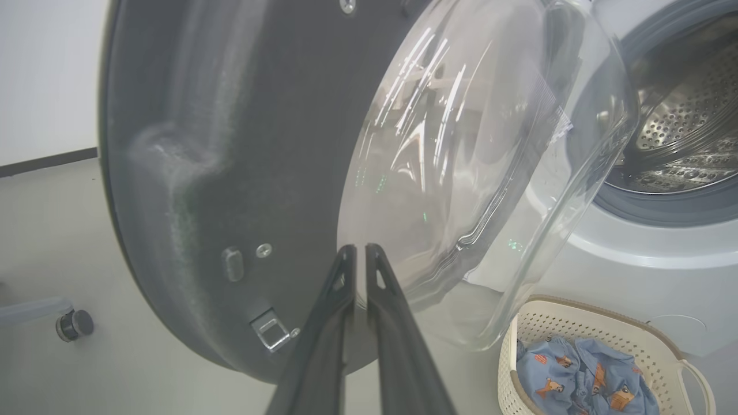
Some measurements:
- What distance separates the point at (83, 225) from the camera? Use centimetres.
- 89.0 centimetres
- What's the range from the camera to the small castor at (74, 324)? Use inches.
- 23.8 inches
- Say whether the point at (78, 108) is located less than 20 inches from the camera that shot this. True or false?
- False
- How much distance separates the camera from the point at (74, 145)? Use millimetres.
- 1060 millimetres
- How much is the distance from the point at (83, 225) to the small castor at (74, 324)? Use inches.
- 17.6 inches
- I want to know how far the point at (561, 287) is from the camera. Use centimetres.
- 59.6 centimetres
